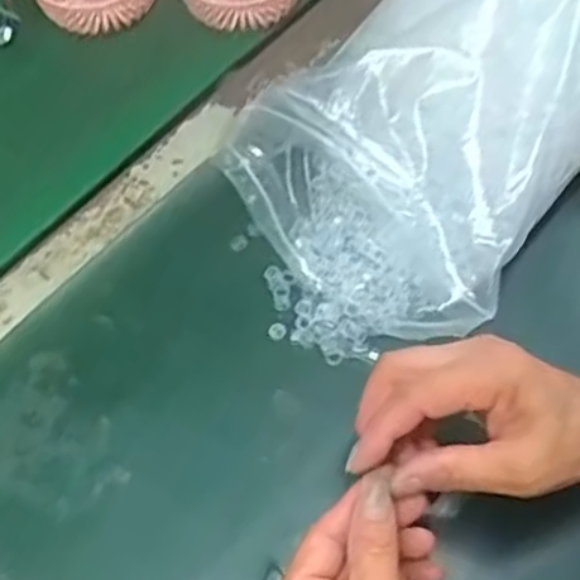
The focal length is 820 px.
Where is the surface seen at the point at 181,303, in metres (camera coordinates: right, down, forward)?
(-0.063, 0.008, 0.477)

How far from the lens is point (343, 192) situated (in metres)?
0.500

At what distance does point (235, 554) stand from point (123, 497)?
67mm

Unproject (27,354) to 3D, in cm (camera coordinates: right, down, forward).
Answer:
(-14.9, 3.7, 46.7)

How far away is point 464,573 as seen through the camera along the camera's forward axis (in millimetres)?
409

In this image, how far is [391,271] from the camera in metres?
0.470

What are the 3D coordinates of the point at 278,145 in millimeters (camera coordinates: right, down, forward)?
(-7, -85, 494)

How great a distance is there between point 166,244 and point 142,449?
0.402 feet

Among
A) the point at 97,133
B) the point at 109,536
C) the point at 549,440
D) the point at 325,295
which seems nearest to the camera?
the point at 549,440

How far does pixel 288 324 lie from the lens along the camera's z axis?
1.537ft

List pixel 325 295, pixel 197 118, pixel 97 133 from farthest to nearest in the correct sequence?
pixel 97 133, pixel 197 118, pixel 325 295

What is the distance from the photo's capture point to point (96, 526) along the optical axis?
41.8cm

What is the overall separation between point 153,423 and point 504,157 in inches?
9.43

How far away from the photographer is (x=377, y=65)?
431 millimetres

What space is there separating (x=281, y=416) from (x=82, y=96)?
0.368 meters

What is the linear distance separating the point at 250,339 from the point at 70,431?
0.364ft

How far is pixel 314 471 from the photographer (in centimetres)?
43.4

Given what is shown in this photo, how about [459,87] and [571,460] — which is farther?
[459,87]

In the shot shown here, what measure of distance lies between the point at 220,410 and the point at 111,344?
0.237ft

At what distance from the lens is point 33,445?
44.2cm

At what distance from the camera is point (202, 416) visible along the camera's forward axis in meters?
0.453

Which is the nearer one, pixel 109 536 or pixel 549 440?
pixel 549 440

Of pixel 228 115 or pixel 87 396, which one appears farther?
pixel 228 115
